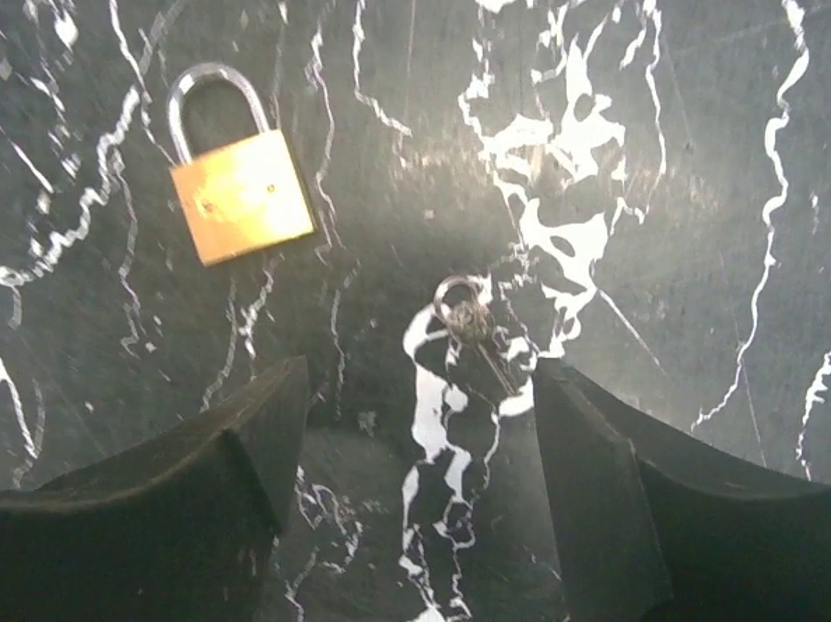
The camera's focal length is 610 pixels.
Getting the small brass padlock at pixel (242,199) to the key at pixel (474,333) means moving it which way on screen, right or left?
Right
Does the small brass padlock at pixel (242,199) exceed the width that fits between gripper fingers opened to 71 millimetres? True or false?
False
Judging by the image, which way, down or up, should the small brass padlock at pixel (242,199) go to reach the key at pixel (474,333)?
Down
